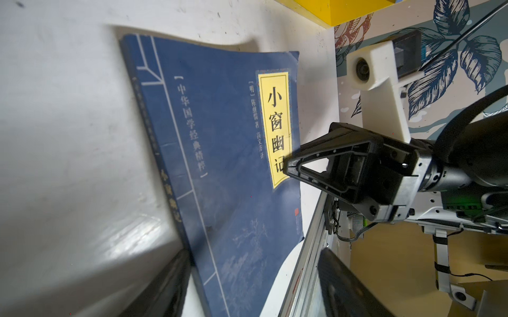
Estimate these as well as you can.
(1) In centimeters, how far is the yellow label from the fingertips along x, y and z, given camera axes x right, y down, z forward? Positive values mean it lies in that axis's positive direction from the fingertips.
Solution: 1.8, -10.6, 5.2
